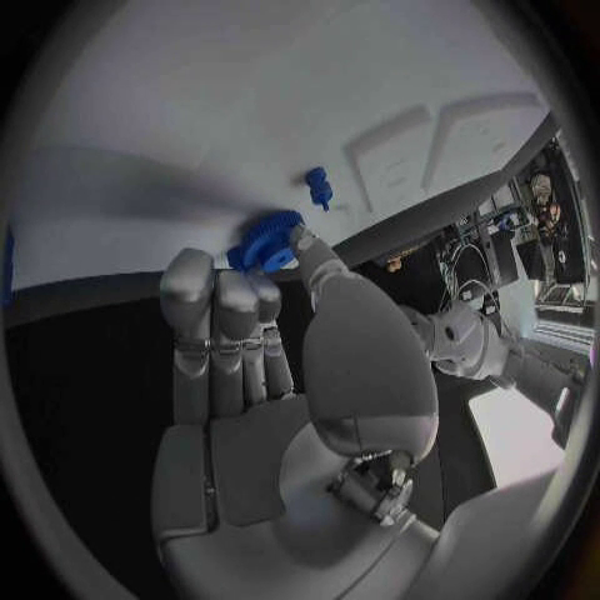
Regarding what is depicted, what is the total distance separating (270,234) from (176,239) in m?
0.070

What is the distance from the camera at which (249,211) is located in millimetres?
110

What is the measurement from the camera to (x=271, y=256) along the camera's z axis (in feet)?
0.454

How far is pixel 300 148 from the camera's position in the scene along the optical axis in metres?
0.073

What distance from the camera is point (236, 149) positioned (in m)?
0.061

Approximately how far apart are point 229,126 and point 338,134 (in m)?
0.053

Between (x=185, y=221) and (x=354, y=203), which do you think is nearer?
(x=185, y=221)

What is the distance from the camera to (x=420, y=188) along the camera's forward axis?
0.439 ft

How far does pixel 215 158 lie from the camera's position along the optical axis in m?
0.061

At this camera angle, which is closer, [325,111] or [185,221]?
[325,111]

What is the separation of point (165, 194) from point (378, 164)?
12.3 centimetres

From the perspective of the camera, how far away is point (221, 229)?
115 mm

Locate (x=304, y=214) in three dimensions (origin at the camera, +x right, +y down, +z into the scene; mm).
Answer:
(8, -60, 140)

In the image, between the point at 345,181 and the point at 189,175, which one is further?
the point at 345,181

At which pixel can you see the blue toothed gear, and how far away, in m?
(264, 241), 0.129 m

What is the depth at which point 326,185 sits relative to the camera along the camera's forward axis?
0.090 metres

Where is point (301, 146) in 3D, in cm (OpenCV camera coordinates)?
(0.3, -6.2, 7.2)

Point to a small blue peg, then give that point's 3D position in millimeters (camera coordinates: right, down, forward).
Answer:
(320,186), at (15, -53, 90)
